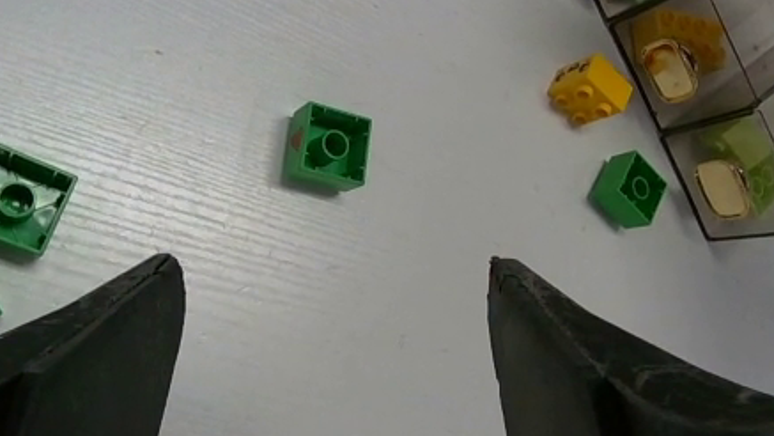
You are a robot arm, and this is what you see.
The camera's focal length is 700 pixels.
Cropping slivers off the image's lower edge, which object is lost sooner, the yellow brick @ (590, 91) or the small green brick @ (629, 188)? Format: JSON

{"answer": "the small green brick"}

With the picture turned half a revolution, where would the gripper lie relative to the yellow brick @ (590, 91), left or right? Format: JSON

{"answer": "right"}

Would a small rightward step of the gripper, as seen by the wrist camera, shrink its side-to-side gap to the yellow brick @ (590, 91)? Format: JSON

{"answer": "yes"}

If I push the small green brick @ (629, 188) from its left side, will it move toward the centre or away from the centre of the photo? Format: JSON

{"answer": "away from the centre"}

